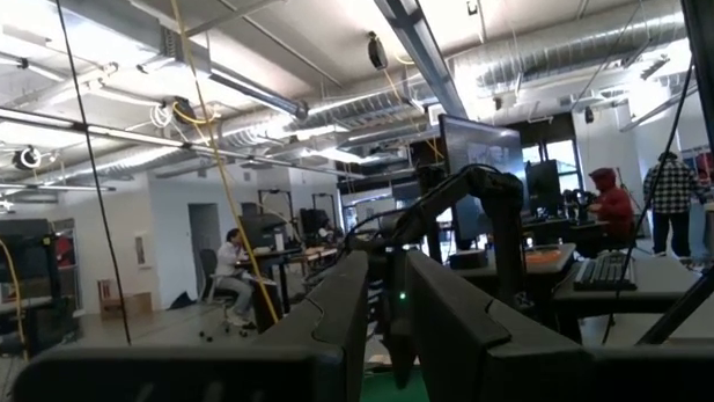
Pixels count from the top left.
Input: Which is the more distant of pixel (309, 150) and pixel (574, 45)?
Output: pixel (309, 150)
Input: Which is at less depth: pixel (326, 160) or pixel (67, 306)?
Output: pixel (67, 306)
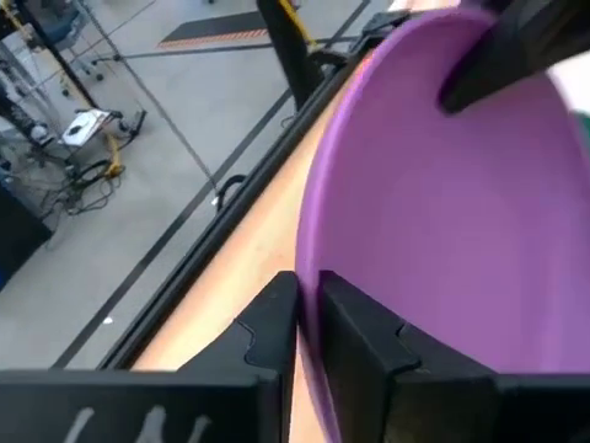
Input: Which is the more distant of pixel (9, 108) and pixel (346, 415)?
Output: pixel (9, 108)
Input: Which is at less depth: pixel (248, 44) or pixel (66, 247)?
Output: pixel (66, 247)
